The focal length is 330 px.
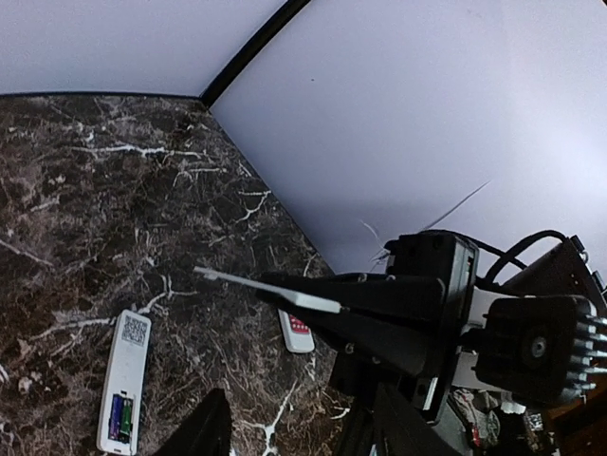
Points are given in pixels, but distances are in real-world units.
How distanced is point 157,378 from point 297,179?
584mm

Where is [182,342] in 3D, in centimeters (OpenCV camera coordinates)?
(-13.5, 13.5, 35.8)

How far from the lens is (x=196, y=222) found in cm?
49.8

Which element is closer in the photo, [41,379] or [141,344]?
[41,379]

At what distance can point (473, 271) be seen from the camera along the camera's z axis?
0.15 m

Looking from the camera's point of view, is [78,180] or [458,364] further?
[78,180]

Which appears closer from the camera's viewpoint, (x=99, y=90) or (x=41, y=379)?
(x=41, y=379)

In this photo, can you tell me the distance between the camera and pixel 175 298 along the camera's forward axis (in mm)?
388

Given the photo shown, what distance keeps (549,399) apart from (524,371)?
15mm

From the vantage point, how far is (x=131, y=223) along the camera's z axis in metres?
0.40

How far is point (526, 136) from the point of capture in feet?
1.82

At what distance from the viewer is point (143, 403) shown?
0.906 feet

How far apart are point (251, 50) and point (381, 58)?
0.32 meters

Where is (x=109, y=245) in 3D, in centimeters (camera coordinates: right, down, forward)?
(-22.8, 2.0, 35.5)

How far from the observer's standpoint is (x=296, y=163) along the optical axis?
2.577 feet

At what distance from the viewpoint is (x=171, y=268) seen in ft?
1.35

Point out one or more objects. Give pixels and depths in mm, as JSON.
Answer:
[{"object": "bluish batteries", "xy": [118, 418], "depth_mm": 233}, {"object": "remote control", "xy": [123, 378], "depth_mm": 260}]

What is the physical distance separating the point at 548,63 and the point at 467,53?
0.19 m
